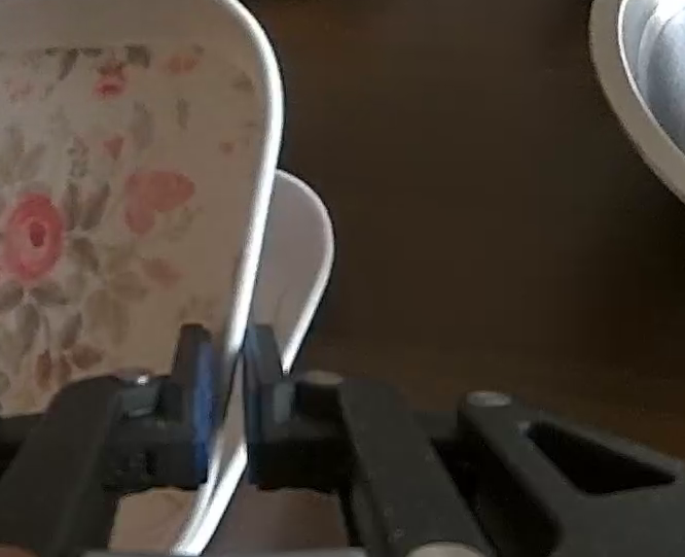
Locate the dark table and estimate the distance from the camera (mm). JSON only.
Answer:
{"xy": [428, 105], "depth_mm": 265}

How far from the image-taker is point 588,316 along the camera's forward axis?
203mm

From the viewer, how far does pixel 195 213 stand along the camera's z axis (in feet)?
0.516

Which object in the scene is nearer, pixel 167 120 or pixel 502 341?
pixel 167 120

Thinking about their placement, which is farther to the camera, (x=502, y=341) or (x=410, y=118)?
(x=410, y=118)

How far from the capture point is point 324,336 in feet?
0.698

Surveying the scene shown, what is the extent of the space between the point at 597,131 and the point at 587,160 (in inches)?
0.54

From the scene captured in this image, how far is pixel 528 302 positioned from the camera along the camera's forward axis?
21.0 cm

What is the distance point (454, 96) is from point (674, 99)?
86 mm

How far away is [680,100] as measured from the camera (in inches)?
8.10

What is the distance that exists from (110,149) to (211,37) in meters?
0.035

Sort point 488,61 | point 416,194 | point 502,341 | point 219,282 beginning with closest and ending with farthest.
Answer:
1. point 219,282
2. point 502,341
3. point 416,194
4. point 488,61

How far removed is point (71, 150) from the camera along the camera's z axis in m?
0.172

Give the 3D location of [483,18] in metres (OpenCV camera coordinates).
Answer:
(0.059, -0.102, 0.293)

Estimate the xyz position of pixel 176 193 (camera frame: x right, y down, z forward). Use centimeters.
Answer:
(-3.5, -1.8, 16.0)

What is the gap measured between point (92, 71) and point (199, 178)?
4.4 centimetres

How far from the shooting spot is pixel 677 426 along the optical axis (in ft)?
0.586

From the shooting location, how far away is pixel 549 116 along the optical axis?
25.2cm
